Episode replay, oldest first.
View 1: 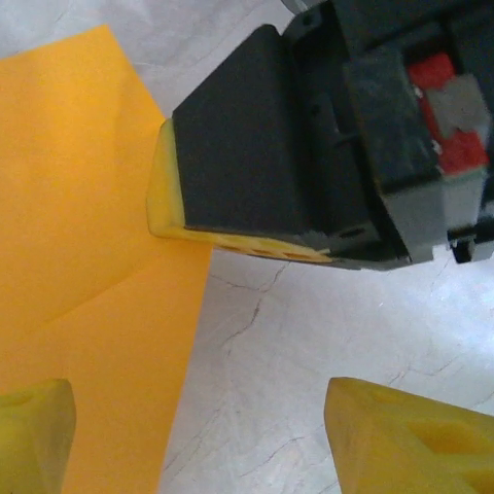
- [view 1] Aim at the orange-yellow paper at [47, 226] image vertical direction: up
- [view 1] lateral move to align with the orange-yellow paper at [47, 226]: left 5.8 cm
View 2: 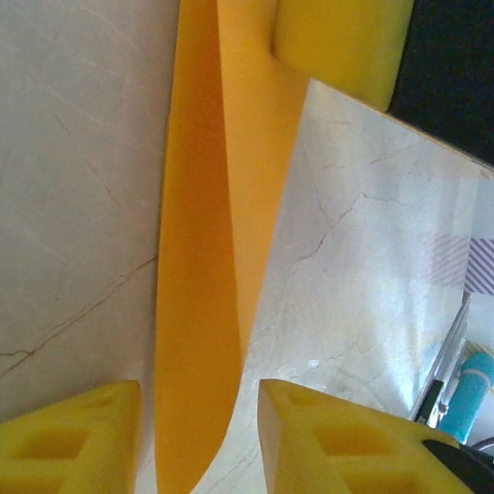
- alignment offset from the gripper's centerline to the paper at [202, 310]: right 0.1 cm; up 1.4 cm
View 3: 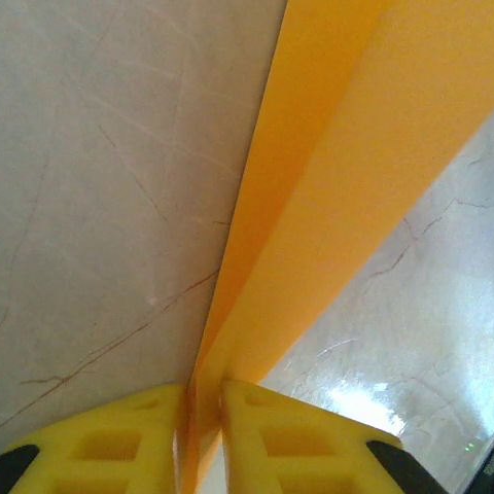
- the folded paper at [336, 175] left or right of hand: right
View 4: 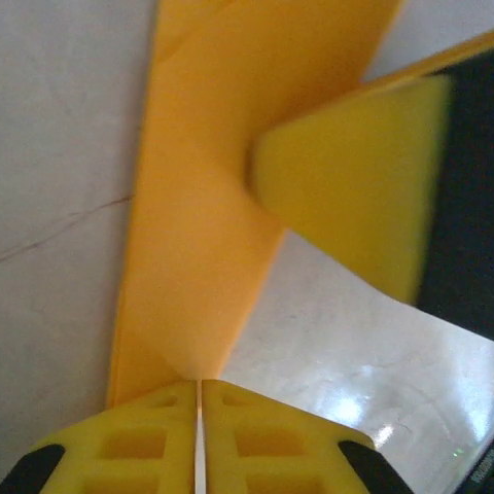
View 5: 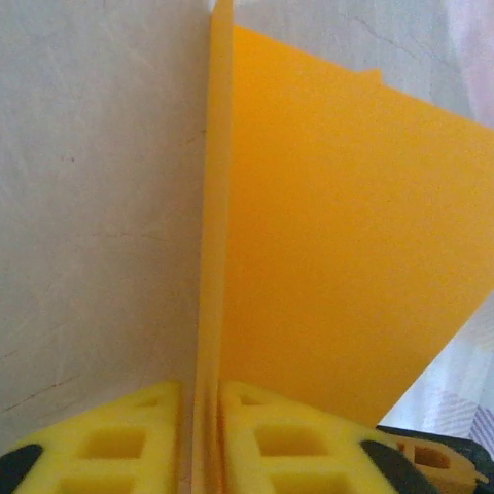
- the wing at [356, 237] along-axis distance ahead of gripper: 5.2 cm
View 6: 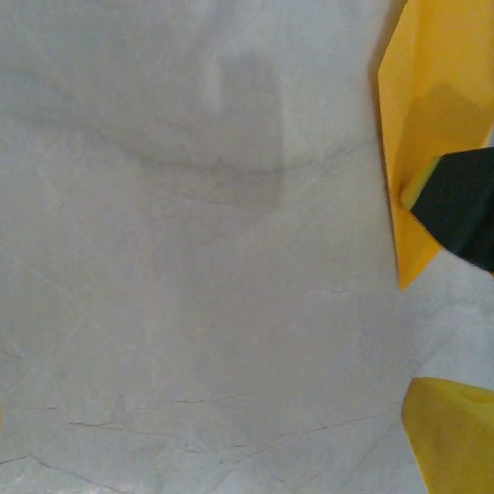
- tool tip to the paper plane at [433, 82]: 26.8 cm
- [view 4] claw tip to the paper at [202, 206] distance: 4.5 cm
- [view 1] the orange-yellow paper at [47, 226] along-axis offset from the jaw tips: 7.6 cm
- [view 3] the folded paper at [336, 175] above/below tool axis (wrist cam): up 4.3 cm
